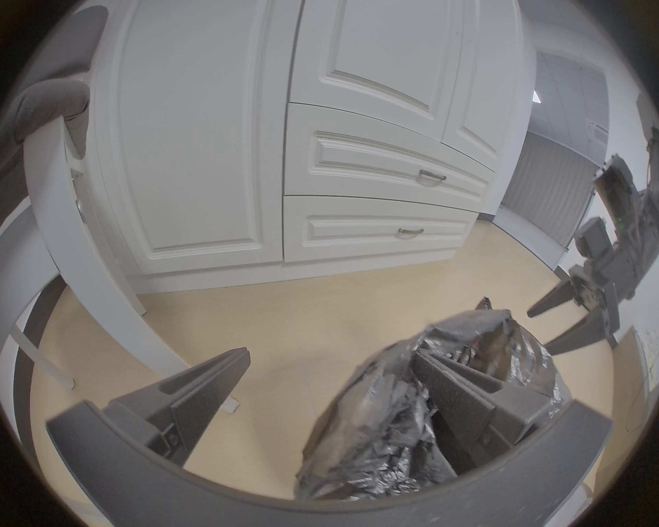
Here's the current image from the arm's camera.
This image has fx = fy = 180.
Estimate the distance from the camera to the spot at pixel (453, 160).
[A] 31 inches
[B] 16 inches
[C] 59 inches
[D] 112 inches
B
depth of the spot at pixel (209, 296)
[A] 17 inches
[B] 82 inches
[C] 178 inches
[D] 37 inches
A
Judge whether the spot at pixel (464, 195) lies more than 36 inches away from the camera.
[A] Yes
[B] No
B
Depth comparison between the spot at pixel (414, 239) and the spot at pixel (267, 422): which is farther?
[A] the spot at pixel (414, 239)
[B] the spot at pixel (267, 422)
A
Camera distance of the spot at pixel (254, 307)?
[A] 9 inches
[B] 5 inches
[C] 17 inches
[D] 33 inches
C
Between the spot at pixel (254, 307) and the spot at pixel (414, 239), how far is it?
[A] 49 inches
[B] 33 inches
[C] 15 inches
[D] 22 inches
D
What's the length of the vector from the spot at pixel (453, 160) to the spot at pixel (330, 297)?
[A] 46 inches
[B] 22 inches
[C] 32 inches
B
need distance the spot at pixel (464, 195) to the spot at pixel (267, 422)
[A] 33 inches
[B] 18 inches
A
